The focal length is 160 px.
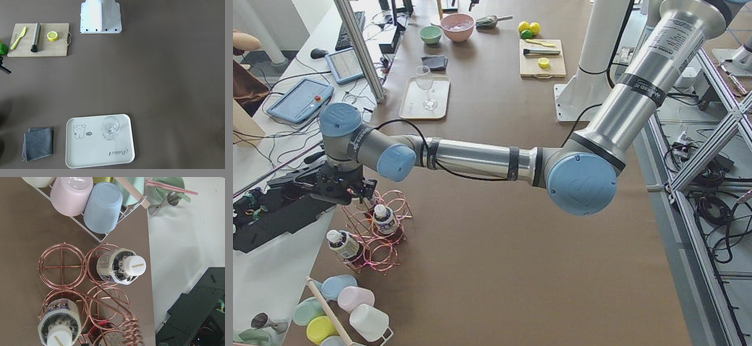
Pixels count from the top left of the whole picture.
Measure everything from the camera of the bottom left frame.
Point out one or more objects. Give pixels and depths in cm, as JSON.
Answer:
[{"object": "tea", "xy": [120, 266], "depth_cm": 26.3}, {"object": "basket", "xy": [61, 266], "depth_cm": 40.7}]

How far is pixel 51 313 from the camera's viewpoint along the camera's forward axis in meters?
0.24

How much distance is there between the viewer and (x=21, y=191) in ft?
1.27

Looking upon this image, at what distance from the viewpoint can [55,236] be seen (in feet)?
1.33

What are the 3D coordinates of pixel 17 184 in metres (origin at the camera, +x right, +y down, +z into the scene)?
(-0.224, -0.184, 0.384)

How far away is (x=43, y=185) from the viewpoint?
0.32 m

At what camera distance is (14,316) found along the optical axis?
1.219 feet

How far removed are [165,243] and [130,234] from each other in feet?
0.72

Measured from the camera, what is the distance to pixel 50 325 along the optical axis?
0.751ft

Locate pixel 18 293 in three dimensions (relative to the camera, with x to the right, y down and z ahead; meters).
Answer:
(-0.217, 0.070, 0.376)

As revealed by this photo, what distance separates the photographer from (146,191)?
59.9 cm

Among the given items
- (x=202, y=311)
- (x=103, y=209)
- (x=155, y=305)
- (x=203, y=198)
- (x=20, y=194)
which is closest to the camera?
(x=103, y=209)

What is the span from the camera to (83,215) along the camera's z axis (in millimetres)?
422

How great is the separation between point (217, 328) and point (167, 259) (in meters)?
0.28

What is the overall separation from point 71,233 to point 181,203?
484 mm

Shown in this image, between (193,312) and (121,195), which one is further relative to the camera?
(193,312)

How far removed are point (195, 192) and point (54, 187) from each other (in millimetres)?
533

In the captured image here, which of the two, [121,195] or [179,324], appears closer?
[121,195]
